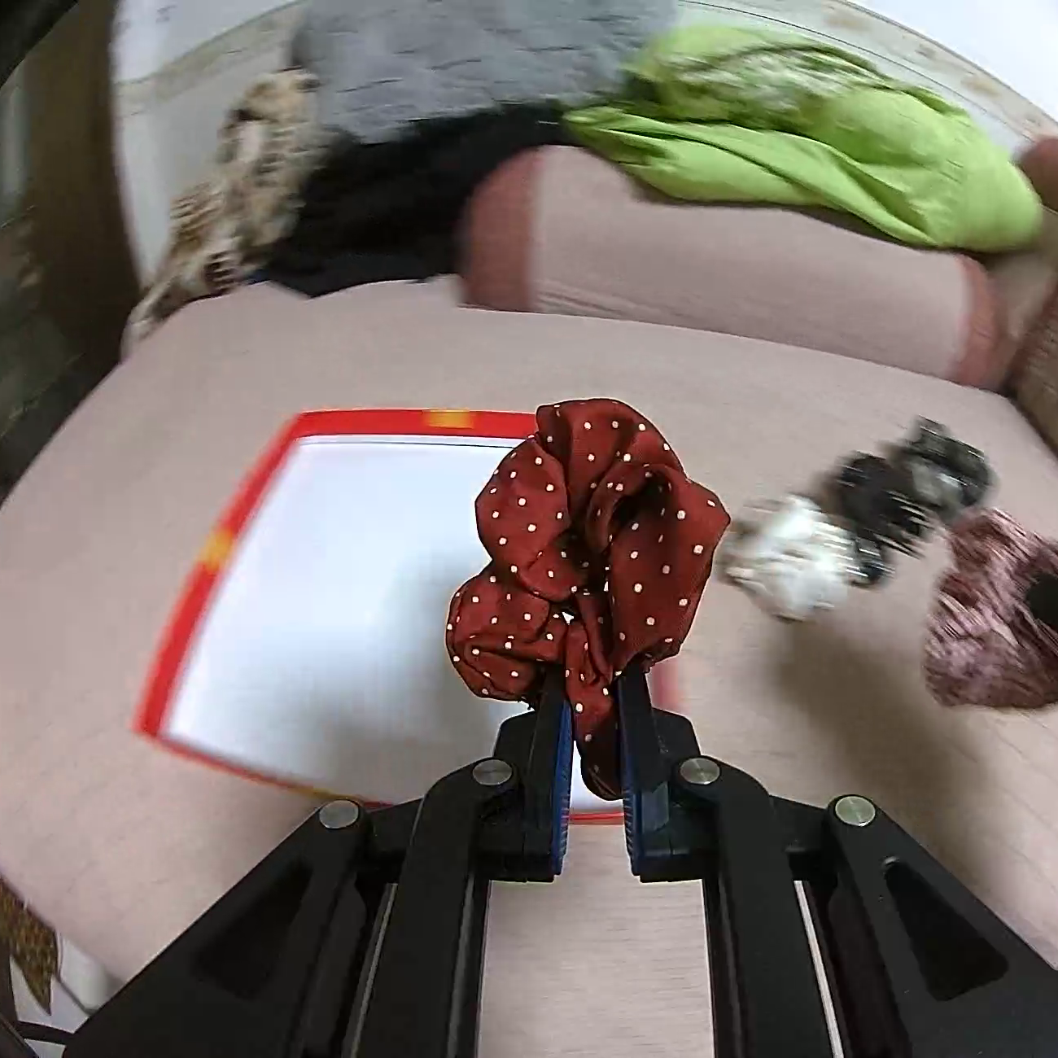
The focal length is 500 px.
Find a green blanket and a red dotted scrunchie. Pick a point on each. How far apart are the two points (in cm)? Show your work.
Green blanket: pixel (819, 141), depth ≈ 43.8 cm
Red dotted scrunchie: pixel (597, 534), depth ≈ 10.7 cm
Difference in the image plane ≈ 58.9 cm
Depth difference = 43.8 − 10.7 = 33.1 cm
Straight-line distance = √(difference in the image plane² + depth difference²) = √(58.9² + 33.1²) = 67.6 cm
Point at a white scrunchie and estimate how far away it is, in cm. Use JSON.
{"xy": [787, 553], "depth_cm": 27.1}
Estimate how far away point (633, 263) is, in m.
0.532
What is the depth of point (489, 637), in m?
0.105
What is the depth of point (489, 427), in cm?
34.3
